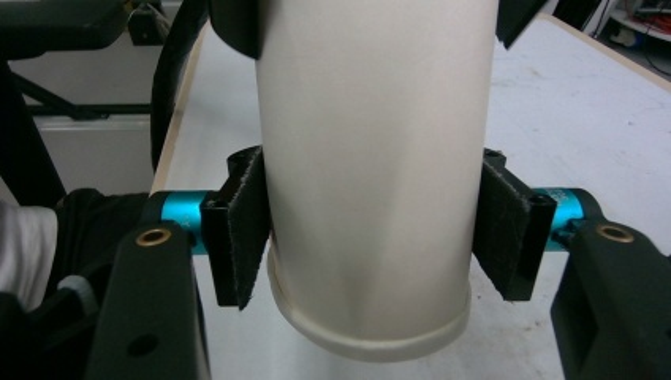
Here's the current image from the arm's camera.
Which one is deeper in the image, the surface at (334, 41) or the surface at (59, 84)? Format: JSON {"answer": "surface at (59, 84)"}
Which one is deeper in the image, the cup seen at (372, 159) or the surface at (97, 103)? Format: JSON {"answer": "surface at (97, 103)"}
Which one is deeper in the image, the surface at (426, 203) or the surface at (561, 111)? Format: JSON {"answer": "surface at (561, 111)"}
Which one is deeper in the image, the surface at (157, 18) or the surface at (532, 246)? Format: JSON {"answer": "surface at (157, 18)"}
